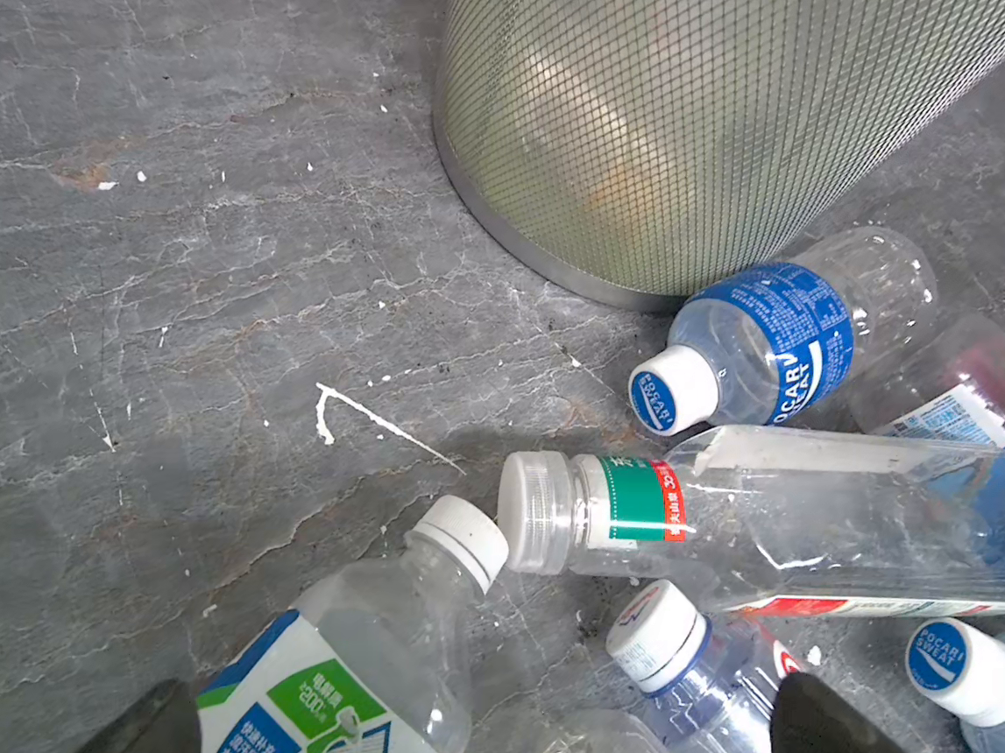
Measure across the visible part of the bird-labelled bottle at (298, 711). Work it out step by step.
Physical span ≈ 6.5 cm
Opposite edges: (204, 692), (464, 745)
Apparent span = √((464 − 204)² + (745 − 692)²) = 265 px
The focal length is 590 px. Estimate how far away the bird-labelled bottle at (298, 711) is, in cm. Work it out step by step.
Depth = focal length × physical span / apparent span = 590 × 6.5 / 265 = 14.5 cm
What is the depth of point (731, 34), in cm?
17.9
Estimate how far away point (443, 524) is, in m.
0.18
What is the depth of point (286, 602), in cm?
20.5
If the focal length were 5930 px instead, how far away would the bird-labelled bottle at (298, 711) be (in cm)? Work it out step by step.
Depth = focal length × physical span / apparent span = 5930 × 6.5 / 265 = 145.5 cm
